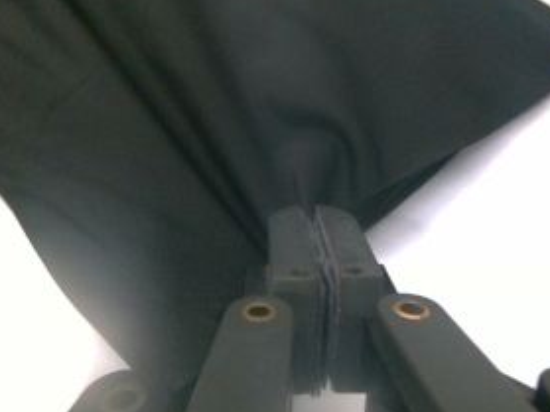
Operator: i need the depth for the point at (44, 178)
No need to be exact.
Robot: Close to 16 centimeters.
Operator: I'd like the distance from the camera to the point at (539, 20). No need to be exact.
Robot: 18 centimeters or so.
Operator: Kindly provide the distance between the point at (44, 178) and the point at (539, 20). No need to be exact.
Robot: Somewhere around 21 centimeters.
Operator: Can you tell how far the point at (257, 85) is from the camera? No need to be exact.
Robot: 16 centimeters.
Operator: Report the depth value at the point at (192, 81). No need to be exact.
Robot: Around 17 centimeters.
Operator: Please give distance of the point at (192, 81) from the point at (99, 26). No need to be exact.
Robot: Estimated: 5 centimeters.
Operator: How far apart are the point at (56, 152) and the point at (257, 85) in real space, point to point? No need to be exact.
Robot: I get 8 centimeters.
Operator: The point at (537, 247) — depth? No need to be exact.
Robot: It's about 16 centimeters away.
